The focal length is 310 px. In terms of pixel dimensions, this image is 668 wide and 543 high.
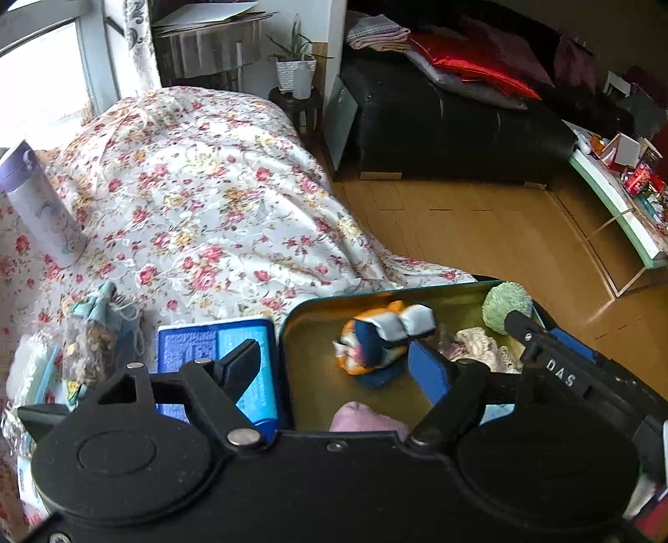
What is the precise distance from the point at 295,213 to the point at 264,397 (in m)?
0.246

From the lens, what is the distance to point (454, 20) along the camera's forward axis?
154.9cm

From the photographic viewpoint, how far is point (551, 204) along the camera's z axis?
1.156m

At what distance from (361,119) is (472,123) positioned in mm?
373

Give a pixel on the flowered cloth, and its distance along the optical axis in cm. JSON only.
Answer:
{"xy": [208, 189], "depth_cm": 40.1}

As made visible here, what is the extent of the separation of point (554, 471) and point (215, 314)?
0.985 ft

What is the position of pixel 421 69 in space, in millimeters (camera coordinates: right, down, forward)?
(288, -693, 869)

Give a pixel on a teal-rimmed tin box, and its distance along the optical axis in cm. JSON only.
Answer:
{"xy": [300, 317], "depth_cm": 28.3}

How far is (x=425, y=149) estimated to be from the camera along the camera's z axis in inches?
37.48

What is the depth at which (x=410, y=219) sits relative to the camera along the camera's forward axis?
97.1 cm

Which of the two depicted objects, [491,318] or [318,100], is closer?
[491,318]

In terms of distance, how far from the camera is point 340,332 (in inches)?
11.48

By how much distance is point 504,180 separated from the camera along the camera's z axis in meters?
1.134

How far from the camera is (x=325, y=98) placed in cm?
105.9

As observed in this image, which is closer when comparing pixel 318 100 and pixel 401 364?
pixel 401 364

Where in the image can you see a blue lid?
[218, 347]

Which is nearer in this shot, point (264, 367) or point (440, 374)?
point (440, 374)

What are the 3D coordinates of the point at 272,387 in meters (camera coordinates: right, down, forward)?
(-0.044, 0.079, 0.201)

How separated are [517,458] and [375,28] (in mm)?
1315

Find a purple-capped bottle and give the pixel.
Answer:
(42, 204)

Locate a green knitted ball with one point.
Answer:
(504, 308)

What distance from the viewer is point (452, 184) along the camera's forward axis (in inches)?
43.83
